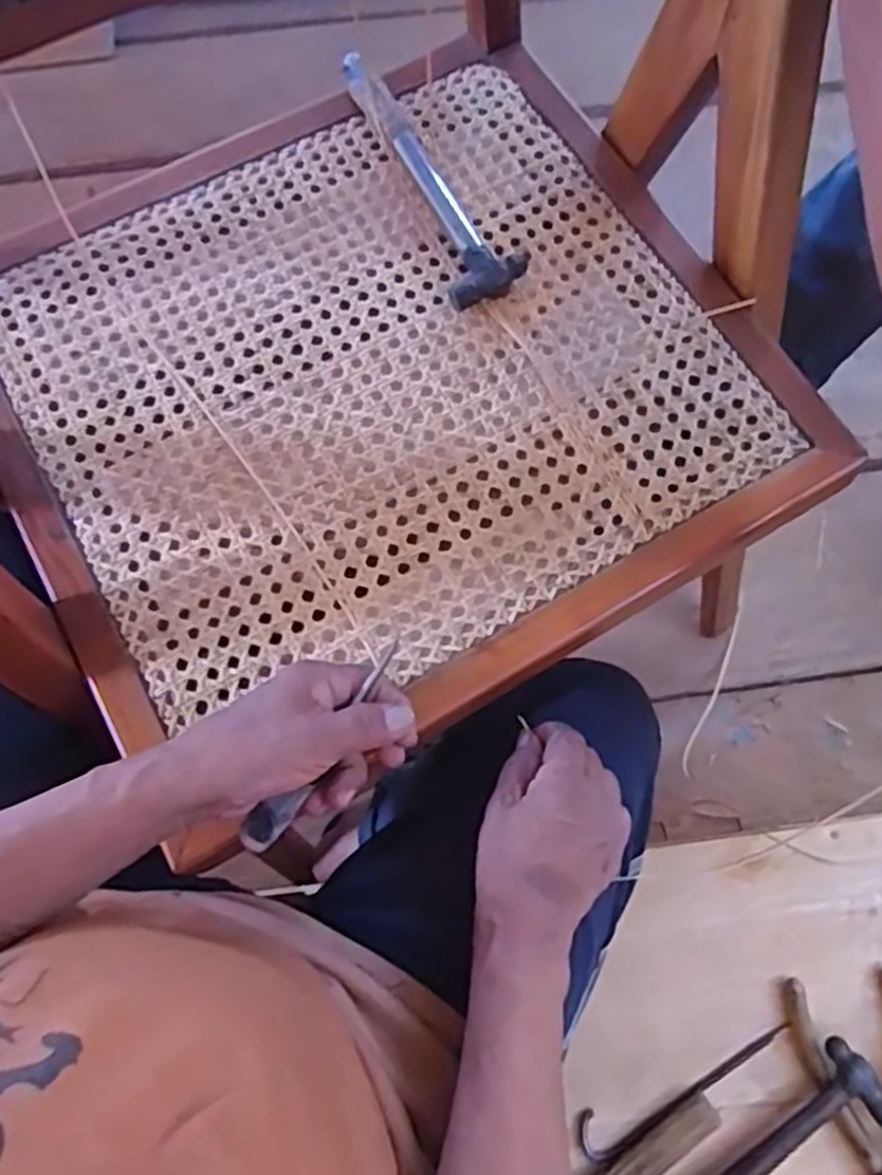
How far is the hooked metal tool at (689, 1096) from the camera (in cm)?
51.8
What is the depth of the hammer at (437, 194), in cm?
59.3
